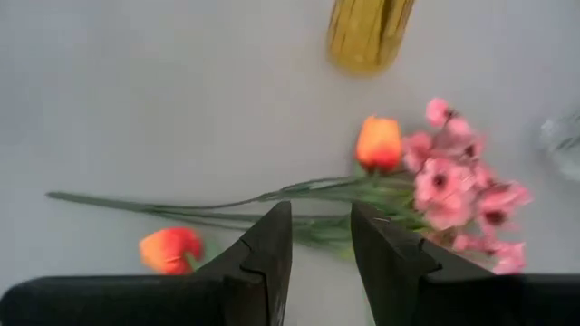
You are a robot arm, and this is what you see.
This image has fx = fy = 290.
[request] What is the true 3D distance from the spot at (247, 80) to the spot at (453, 246), in metres?
[reply] roughly 0.21 m
[request] Which one is more in the foreground, the spot at (323, 207) or the spot at (453, 246)?
[reply] the spot at (453, 246)
[request] Which one is closer up, the spot at (283, 57) or the spot at (450, 121)?
[reply] the spot at (450, 121)
[request] Range to the spot at (247, 80), in metres?
[reply] roughly 0.27 m
[request] From where this photo was taken, how far away is the spot at (516, 95), in metres?
[reply] roughly 0.26 m
[request] Measure how far the spot at (283, 57) and the spot at (460, 135) are from each other. Report lengths in metres.
[reply] roughly 0.17 m
[request] How far away from the viewer does the spot at (460, 135) sit, in metres?
[reply] roughly 0.20 m
